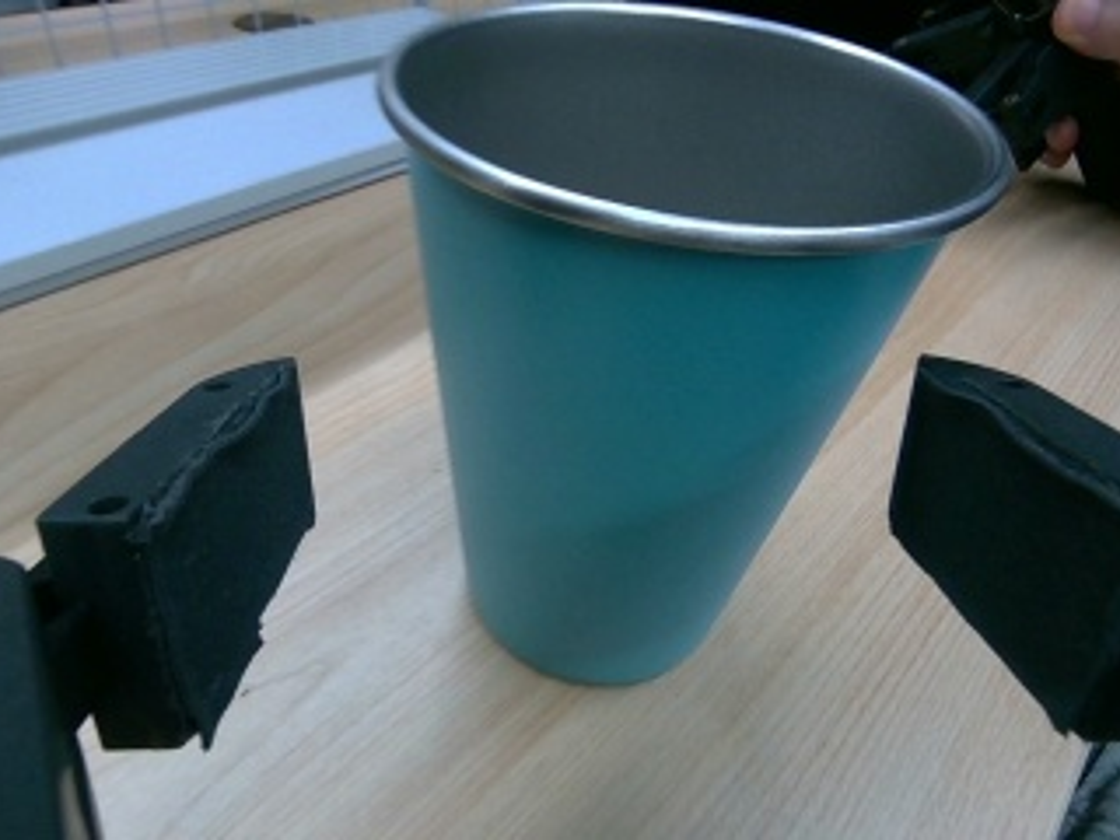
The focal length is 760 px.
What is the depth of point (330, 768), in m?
0.142
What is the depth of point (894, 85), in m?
0.118
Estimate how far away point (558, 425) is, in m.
0.106
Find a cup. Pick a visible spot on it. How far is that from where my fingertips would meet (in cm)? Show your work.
Where the fingertips would meet: at (586, 387), depth: about 10.8 cm
Cup: at (649, 404), depth: about 9.9 cm
Forward = object depth - fingertip depth = 9.9 - 10.8 = -0.9 cm
Right of the fingertips: about 0.8 cm
Down from the fingertips: about 0.3 cm
Total distance = sqrt(forward^2 + right^2 + down^2) = sqrt((-0.9)^2 + 0.8^2 + 0.3^2) = 1.2 cm
